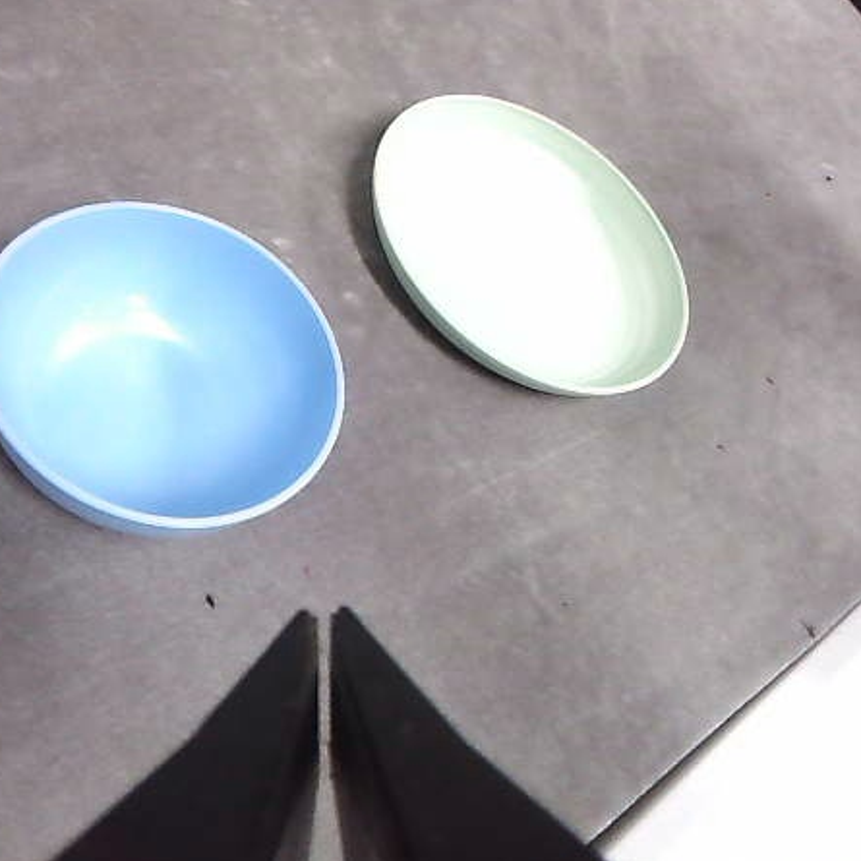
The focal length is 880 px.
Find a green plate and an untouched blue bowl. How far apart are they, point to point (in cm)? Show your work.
Green plate: at (519, 238), depth ≈ 51.2 cm
Untouched blue bowl: at (159, 364), depth ≈ 37.0 cm
Difference across the image ≈ 20.1 cm
Depth difference = 51.2 - 37.0 = 14.2 cm
Total distance = sqrt(difference across the image^2 + depth difference^2) = sqrt(20.1^2 + 14.2^2) = 24.6 cm
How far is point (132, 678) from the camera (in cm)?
31.6
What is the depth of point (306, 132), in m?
0.487
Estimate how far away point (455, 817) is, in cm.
7.3
